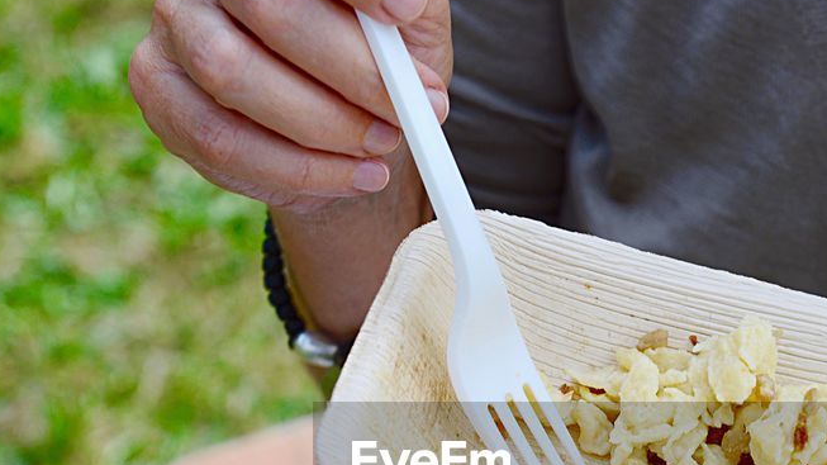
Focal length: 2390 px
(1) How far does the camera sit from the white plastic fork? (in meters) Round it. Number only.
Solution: 0.64
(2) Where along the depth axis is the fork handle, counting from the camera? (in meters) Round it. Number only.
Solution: 0.62
